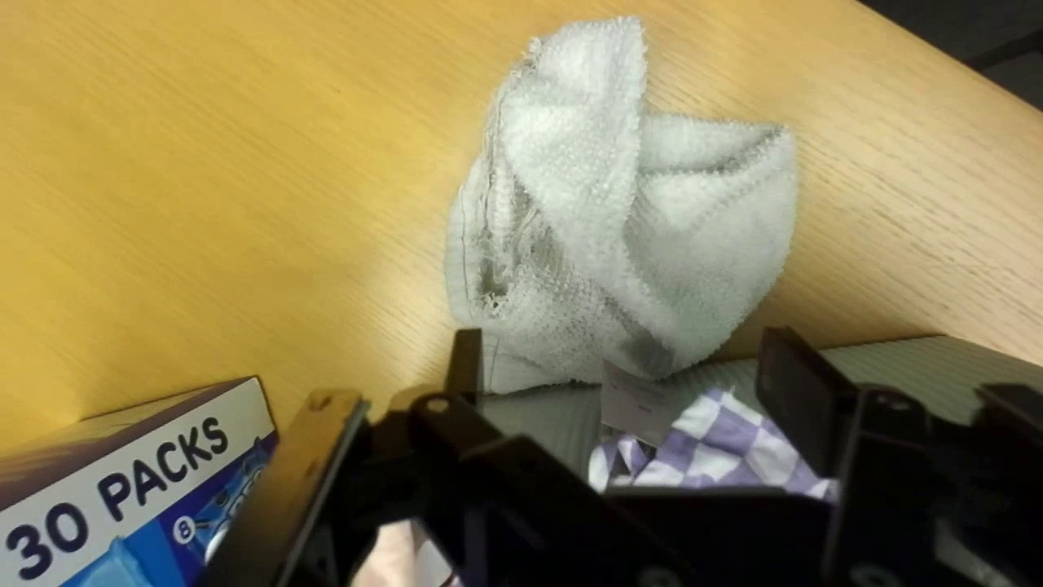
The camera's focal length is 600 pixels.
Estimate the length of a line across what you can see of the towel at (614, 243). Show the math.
Actual span ≈ 17.4 cm
Endpoints: (482, 145), (734, 331)
Span in pixels = √((734 - 482)² + (331 - 145)²) = 313 px
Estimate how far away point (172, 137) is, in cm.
39.7
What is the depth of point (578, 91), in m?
0.289
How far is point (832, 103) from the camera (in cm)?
32.8
